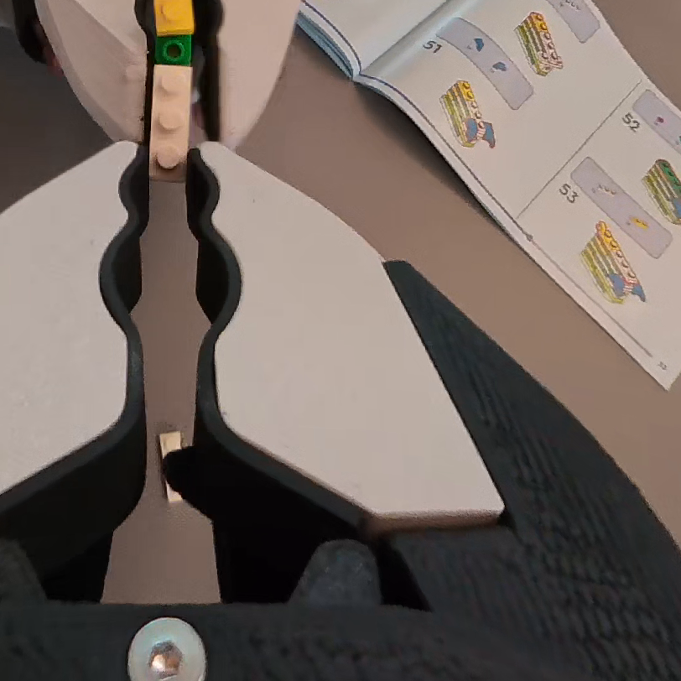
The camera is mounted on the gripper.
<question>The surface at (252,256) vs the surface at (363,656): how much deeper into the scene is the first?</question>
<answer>1.5 in behind.</answer>
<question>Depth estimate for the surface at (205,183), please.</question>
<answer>It's 4.3 in away.</answer>
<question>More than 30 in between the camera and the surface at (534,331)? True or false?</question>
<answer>False.</answer>
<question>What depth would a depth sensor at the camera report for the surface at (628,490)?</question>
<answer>I'd say 3.1 in.</answer>
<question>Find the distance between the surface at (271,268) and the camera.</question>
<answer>Depth: 3.7 in.</answer>
